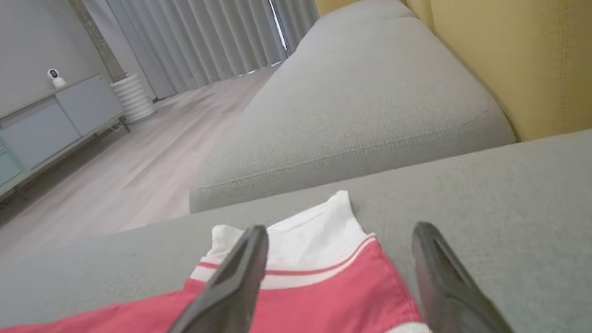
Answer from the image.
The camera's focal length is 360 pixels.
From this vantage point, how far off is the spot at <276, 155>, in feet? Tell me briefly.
The depth is 2.0 feet.

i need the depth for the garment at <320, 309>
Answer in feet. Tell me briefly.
Somewhere near 0.7 feet.

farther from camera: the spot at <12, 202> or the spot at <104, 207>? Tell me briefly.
The spot at <12, 202>, it's more distant.

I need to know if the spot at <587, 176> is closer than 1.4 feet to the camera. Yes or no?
yes

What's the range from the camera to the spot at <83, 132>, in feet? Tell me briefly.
Maybe 9.1 feet.

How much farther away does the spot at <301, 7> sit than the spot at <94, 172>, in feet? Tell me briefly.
Roughly 3.5 feet.

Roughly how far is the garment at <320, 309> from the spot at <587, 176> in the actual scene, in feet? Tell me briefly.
0.7 feet or so.

